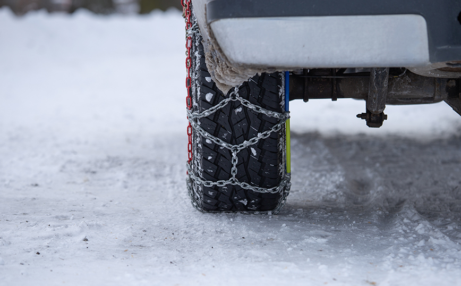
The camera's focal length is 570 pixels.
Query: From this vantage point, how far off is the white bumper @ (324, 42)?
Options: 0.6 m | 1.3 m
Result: 1.3 m
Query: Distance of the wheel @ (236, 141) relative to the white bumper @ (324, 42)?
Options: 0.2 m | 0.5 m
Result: 0.5 m
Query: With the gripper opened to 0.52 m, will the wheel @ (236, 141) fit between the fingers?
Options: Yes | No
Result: Yes
